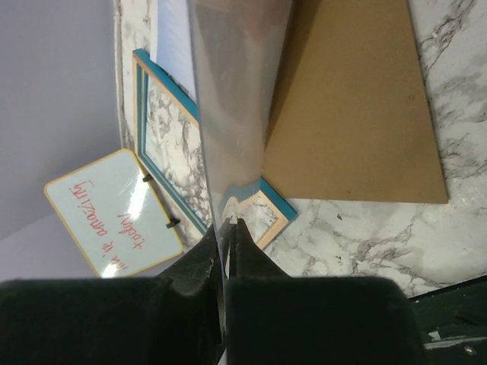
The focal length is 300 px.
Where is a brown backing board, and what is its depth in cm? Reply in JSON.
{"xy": [352, 134], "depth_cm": 34.1}
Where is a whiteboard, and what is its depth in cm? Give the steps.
Position in the image: (112, 213)
Opposite edges: (85, 165), (141, 270)
Size in the image = √((141 - 85)² + (270 - 165)²) = 119 px
Physical size ≈ 34.8 cm
Distance from the camera = focal length · physical size / size in the image = 300 · 34.8 / 119 = 87.7 cm
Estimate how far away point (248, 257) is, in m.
0.09
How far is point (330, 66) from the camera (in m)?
0.32
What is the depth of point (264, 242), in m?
0.56
